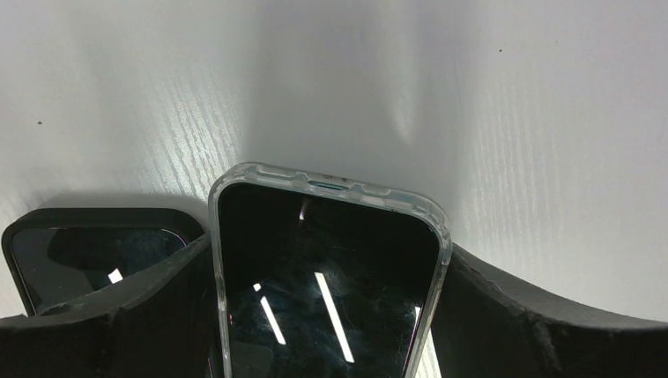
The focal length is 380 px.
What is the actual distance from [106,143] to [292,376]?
0.11m

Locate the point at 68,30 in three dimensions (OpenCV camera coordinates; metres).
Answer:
(-0.087, -0.052, 0.123)

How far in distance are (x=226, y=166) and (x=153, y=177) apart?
2.8 centimetres

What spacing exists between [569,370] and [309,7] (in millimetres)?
116

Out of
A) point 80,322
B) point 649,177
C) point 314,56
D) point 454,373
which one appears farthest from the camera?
point 649,177

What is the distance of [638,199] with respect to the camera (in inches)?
6.00

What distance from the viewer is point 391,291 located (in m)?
0.12

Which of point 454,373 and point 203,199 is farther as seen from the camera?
point 203,199

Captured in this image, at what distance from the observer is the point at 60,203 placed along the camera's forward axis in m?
0.15

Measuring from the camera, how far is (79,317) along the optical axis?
6.6cm

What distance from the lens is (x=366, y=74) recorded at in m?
0.13

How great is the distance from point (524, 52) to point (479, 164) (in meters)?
0.04

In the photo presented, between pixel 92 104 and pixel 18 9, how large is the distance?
34mm

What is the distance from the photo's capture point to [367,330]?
0.12 m

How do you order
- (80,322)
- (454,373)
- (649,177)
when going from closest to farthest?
(80,322) < (454,373) < (649,177)

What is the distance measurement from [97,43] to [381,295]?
12.4 centimetres

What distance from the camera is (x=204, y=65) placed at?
12.9cm

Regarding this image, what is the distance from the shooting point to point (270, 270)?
0.12 metres

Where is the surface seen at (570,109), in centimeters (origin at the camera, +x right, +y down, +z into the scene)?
(8.5, -2.8, 13.8)

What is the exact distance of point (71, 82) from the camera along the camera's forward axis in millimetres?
129

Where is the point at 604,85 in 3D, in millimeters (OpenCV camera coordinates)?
(95, -36, 135)

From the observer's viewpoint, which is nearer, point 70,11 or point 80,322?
point 80,322

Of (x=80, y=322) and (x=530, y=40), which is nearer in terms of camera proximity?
(x=80, y=322)
